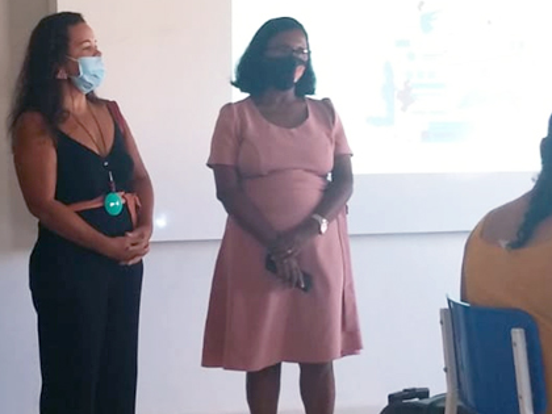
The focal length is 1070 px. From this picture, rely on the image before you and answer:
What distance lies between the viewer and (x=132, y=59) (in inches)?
159

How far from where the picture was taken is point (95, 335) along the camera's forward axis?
2908mm

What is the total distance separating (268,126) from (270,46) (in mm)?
239

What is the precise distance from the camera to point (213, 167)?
10.7 feet

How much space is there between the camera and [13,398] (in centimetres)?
395

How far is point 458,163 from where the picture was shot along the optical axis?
457 centimetres

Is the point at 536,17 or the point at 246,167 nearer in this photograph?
the point at 246,167

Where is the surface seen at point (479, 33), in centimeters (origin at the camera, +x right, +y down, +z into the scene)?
(84, -73, 460)

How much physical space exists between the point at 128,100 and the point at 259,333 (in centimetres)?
127

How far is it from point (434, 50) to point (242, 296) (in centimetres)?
178

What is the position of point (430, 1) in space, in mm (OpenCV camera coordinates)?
(631, -844, 4512)

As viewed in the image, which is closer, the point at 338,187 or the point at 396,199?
the point at 338,187

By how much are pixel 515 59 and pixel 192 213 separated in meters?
1.57

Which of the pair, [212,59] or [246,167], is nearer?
[246,167]

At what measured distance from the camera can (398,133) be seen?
4478mm

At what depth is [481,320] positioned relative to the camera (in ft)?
6.70

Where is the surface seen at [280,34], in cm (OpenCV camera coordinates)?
(1, -51, 321)

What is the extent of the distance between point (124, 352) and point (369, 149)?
1.78 metres

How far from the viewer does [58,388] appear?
2898mm

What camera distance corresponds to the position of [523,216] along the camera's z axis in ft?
6.90

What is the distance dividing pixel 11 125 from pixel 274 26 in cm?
84
